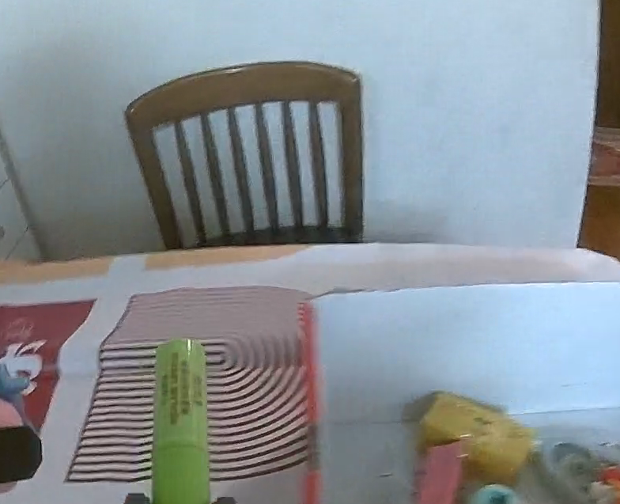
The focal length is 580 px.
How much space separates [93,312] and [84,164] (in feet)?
2.640

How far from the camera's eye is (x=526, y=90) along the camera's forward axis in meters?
1.168

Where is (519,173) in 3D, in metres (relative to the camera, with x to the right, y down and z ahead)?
(0.476, -0.190, 1.273)

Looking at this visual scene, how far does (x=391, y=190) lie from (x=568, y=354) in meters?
0.944

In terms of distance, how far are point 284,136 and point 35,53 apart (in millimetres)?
547

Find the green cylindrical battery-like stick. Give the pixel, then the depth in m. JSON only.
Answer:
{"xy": [179, 456], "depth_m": 0.130}

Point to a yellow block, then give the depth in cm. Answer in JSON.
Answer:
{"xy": [470, 437], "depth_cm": 34.8}

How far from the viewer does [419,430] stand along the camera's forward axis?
36.4 cm

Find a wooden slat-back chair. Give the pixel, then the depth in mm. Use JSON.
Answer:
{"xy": [250, 148], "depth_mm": 1222}

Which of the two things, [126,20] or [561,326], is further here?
[126,20]

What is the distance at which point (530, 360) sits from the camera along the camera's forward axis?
0.374 m

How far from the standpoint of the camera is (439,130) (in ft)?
4.005

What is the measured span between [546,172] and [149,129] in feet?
2.836

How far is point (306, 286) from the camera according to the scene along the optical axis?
54.4 cm

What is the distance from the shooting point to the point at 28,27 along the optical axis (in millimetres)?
1064

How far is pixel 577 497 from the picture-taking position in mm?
322

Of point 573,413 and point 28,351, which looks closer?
point 573,413

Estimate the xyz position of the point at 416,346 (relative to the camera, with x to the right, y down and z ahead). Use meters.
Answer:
(0.068, 0.057, 0.365)

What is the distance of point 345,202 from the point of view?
1258 mm
